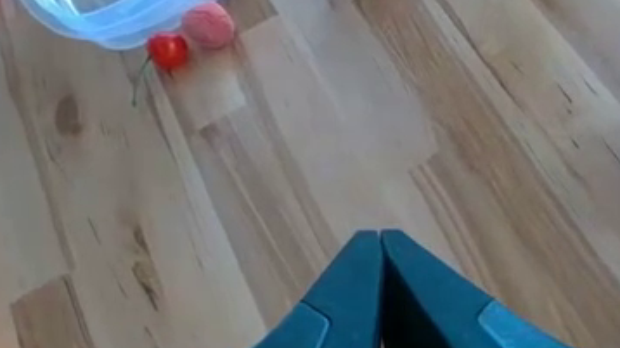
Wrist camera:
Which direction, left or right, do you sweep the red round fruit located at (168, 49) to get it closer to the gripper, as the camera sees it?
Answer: right
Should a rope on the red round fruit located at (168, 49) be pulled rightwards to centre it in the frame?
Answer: yes
